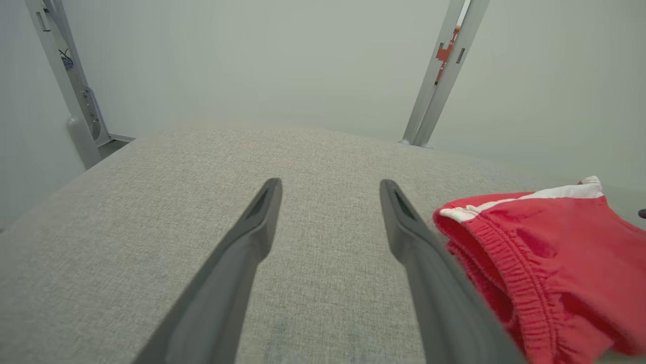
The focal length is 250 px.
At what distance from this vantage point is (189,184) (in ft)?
0.840

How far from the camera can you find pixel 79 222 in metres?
0.205

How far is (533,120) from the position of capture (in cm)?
64.4

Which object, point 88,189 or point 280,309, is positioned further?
point 88,189

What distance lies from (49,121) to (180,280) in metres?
0.631

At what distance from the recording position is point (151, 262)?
18.2 cm

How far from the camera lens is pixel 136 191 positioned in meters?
0.241

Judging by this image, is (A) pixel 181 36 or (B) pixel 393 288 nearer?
(B) pixel 393 288

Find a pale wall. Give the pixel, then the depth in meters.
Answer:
(303,61), 0.630 meters

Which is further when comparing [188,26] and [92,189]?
[188,26]

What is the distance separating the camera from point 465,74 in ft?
1.982

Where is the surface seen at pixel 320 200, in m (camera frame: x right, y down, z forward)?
(-0.003, 0.028, 0.255)

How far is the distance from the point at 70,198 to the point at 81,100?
0.752 m

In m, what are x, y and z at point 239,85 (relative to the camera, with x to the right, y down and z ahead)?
(-0.232, -0.247, 0.683)

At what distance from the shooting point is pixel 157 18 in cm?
60.7

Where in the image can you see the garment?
[566,253]

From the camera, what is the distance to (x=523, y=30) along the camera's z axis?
537mm

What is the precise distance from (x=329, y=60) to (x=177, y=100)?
471 millimetres

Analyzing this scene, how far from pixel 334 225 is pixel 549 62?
2.300ft
